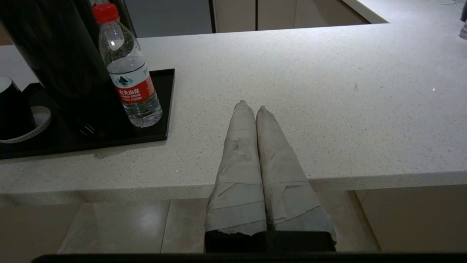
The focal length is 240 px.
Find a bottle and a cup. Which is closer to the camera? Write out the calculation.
Bottle: at (124, 59), depth ~ 35.8 cm
Cup: at (16, 117), depth ~ 41.3 cm
Depths: 35.8 < 41.3
Closer to the camera: bottle
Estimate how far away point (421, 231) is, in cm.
77.5
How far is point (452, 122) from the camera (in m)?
0.42
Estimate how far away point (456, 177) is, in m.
0.35
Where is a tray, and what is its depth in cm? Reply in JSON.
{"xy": [59, 140], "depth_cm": 43.2}
